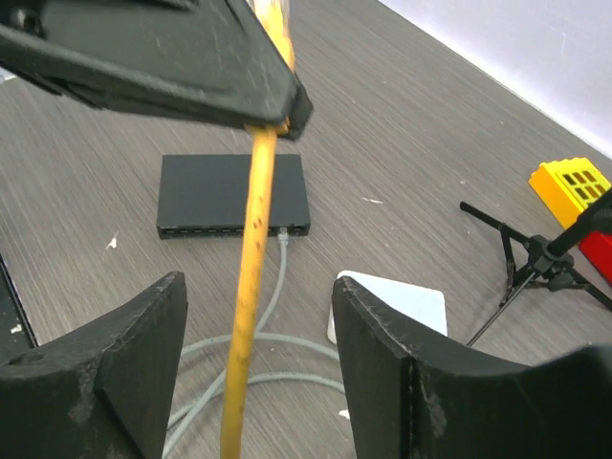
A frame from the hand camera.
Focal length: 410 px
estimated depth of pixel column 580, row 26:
578 millimeters
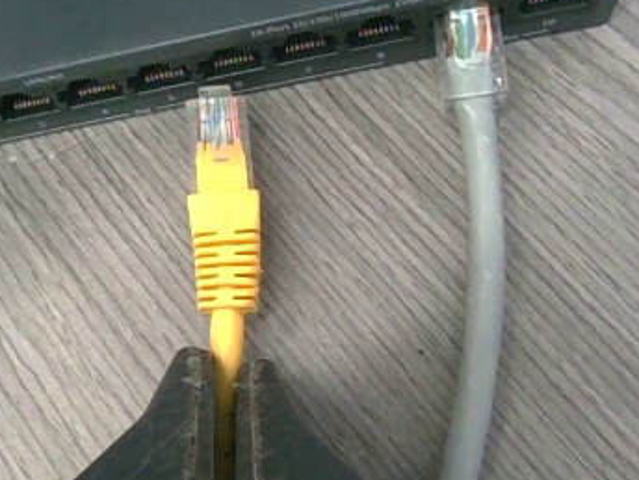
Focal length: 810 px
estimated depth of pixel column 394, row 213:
158 millimeters
